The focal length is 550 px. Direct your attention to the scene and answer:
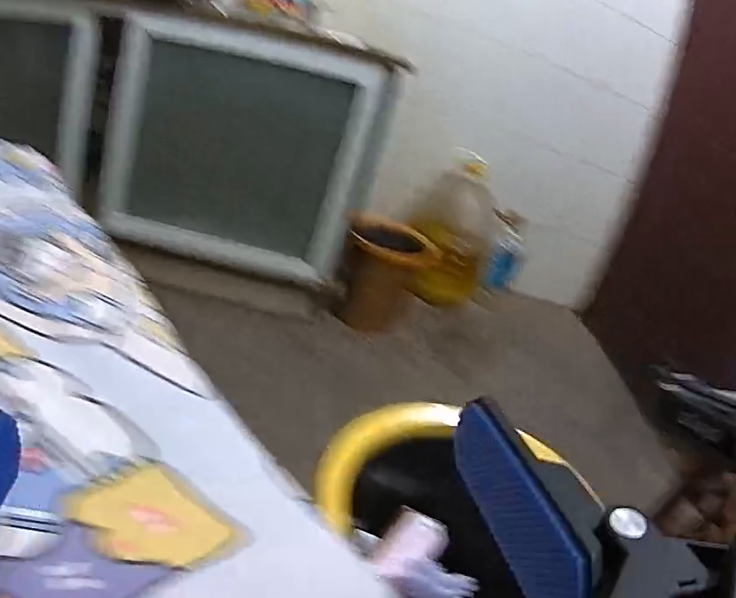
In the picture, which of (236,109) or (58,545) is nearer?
(58,545)

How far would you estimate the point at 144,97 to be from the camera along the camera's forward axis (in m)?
1.170

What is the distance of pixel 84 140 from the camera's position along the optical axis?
122.2 centimetres

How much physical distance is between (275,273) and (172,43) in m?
0.647

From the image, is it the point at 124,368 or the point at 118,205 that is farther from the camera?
the point at 118,205

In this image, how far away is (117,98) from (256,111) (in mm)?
347

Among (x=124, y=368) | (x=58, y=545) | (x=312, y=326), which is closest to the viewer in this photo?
(x=58, y=545)

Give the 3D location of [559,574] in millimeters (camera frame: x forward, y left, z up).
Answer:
(76, -33, -43)

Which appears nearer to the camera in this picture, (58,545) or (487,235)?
(58,545)

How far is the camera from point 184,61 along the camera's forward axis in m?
1.138

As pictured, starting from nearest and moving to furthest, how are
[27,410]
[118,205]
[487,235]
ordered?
[27,410] < [118,205] < [487,235]

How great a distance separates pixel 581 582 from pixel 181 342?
1.284m

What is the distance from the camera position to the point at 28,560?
20.6cm

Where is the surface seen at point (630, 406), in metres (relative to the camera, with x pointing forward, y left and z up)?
(1.724, -0.933, -0.377)

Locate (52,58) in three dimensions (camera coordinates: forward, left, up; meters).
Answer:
(1.106, 0.770, 0.611)

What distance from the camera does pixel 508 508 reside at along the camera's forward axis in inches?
3.75

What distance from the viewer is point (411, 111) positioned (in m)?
1.809

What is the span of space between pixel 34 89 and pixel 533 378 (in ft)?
5.510

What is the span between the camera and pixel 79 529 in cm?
23.6

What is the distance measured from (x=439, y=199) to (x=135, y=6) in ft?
3.792

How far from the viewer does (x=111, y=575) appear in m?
0.221

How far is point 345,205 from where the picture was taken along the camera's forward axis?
4.438 feet

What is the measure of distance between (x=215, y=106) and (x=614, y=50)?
150.5 cm
